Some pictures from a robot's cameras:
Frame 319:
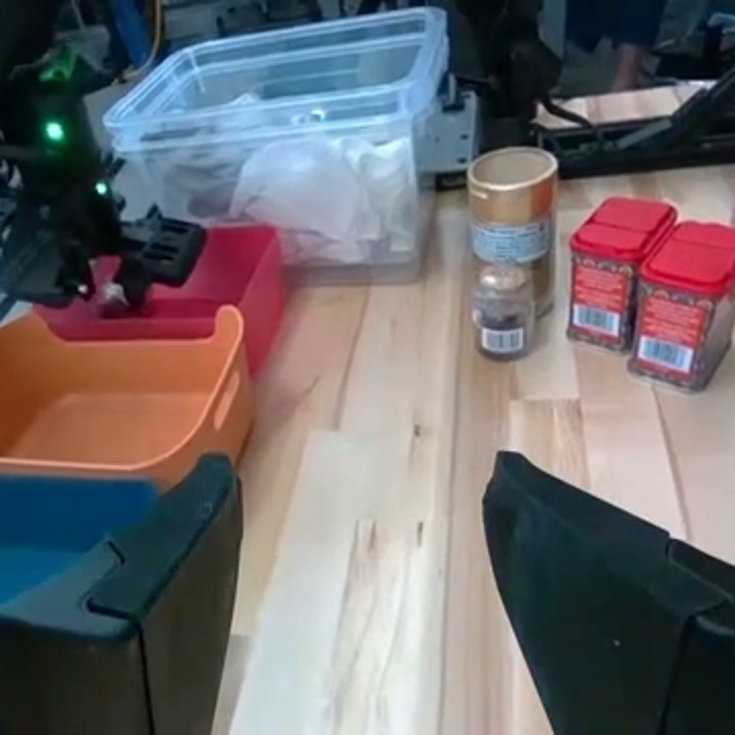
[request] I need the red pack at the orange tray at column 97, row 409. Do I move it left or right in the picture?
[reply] left
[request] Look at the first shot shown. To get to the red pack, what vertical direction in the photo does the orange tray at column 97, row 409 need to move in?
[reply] up
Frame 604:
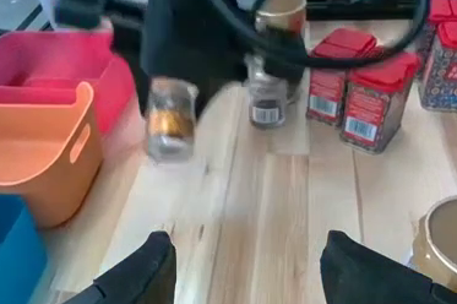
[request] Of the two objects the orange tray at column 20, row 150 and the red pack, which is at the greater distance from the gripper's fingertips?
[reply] the orange tray
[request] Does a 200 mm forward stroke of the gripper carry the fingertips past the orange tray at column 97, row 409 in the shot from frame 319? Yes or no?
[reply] no
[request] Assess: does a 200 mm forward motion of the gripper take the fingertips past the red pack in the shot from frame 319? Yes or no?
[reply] no
